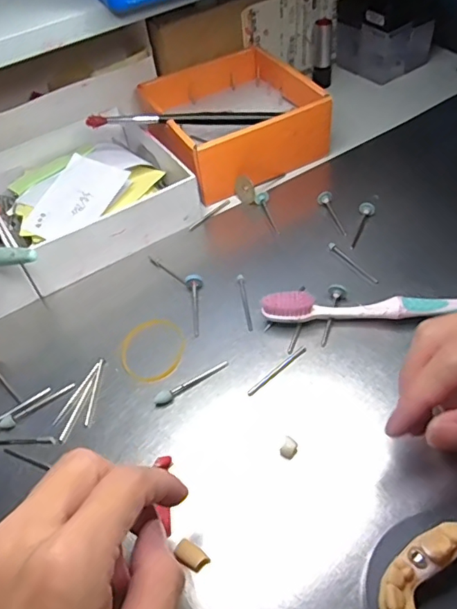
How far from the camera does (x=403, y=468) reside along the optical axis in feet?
0.82

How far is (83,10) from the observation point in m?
0.32

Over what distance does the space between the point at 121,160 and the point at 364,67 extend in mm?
261

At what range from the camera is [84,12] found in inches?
12.54

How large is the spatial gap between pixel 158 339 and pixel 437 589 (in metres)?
0.19

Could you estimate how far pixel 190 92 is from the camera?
456mm

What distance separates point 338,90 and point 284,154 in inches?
5.67

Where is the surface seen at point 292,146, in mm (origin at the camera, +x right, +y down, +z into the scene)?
(51, -125, 404)

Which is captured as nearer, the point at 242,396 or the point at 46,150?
the point at 242,396

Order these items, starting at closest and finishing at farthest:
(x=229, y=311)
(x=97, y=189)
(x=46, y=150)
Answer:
(x=229, y=311) < (x=97, y=189) < (x=46, y=150)

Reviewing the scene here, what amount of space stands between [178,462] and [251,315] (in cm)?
10.2

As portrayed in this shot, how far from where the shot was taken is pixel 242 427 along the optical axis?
0.902 ft

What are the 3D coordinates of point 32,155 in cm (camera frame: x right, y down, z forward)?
(-16.0, -12.2, 42.0)

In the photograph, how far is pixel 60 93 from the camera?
423 mm

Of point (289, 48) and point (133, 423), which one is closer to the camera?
point (133, 423)

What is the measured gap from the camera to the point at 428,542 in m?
0.20

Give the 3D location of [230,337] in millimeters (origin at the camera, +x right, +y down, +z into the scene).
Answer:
(1, 20, 311)

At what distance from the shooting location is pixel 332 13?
490mm

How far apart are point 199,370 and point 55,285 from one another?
0.412 ft

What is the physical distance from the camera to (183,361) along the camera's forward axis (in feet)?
0.99

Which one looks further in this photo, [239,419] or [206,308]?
[206,308]

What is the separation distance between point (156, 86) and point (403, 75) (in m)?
0.24

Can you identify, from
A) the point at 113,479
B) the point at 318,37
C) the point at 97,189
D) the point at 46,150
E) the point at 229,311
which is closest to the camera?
the point at 113,479
